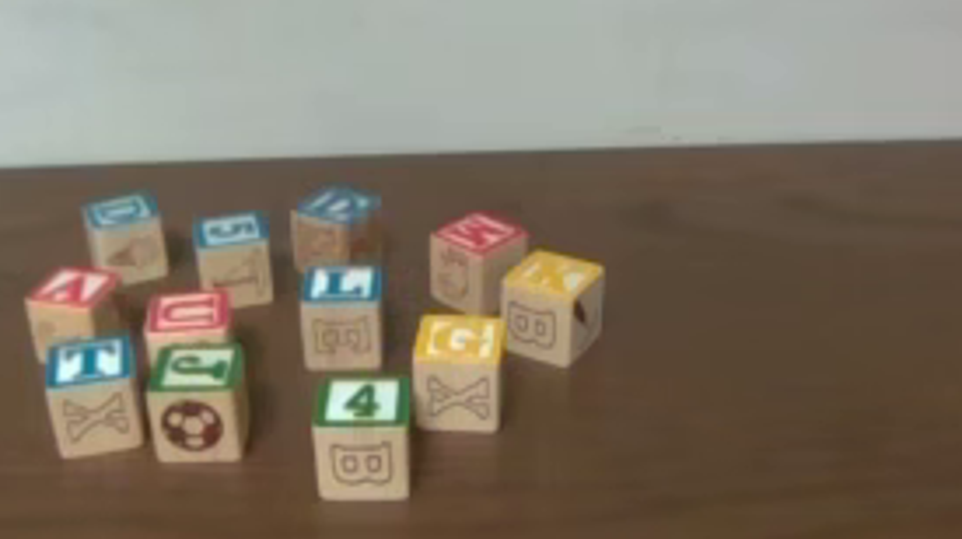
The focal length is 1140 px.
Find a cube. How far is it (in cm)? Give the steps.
Position in the image: (550, 288)
Endpoints: (545, 360), (557, 256)
Span in pixels = √((557 - 545)² + (360 - 256)²) = 105 px
Actual span ≈ 4.0 cm
Depth = focal length · actual span / span in pixels = 1140 · 4.0 / 105 = 43.4 cm
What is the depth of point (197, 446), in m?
0.397
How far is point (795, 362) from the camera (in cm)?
43.3
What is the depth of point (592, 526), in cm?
36.0
